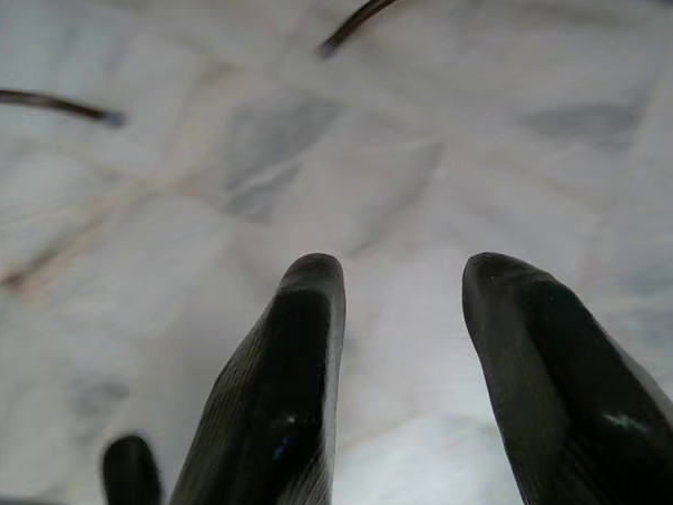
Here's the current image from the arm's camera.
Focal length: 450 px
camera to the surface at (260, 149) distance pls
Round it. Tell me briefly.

Maybe 31 inches.

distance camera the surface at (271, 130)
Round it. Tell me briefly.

About 31 inches from the camera.

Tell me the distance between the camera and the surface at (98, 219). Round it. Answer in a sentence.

Its depth is about 31 inches.

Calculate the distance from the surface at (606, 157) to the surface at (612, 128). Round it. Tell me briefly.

Just about 2 inches.

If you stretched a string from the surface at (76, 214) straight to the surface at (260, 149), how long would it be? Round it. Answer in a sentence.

I'd say 13 inches.

